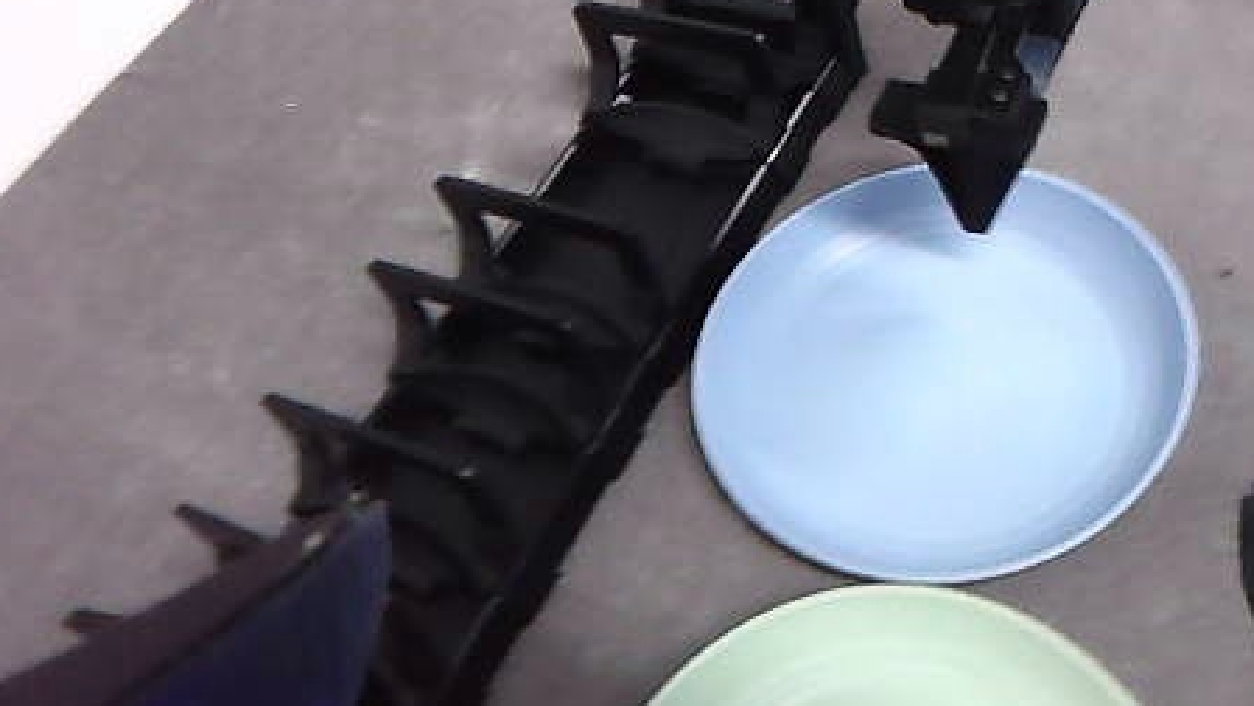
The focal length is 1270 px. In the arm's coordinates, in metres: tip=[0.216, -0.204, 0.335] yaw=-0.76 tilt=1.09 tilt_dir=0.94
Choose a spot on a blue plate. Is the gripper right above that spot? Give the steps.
Blue plate: at (936, 402)
Going straight down, the gripper lands: below the image
Gap right in the image ≈ -0.027 m
Gap up in the image ≈ 0.236 m
Image right, in the arm's axes = (cos(yaw), sin(yaw)) = (cos(-0.76), sin(-0.76)) = (0.725, -0.689)
Image up, in the arm's axes = (-sin(yaw), cos(yaw)) = (0.689, 0.725)
Move = gap right * image right + gap up * image up = -0.027 * (0.725, -0.689) + 0.236 * (0.689, 0.725) = (0.143, 0.190) m
New position = tip + move = (0.216, -0.204) + (0.143, 0.190) = (0.359, -0.014) m
Distance to move = sqrt(0.143^2 + 0.190^2) = 0.238 m
Lined up (within 0.02 m)? 0.238 >= 0.02, so no
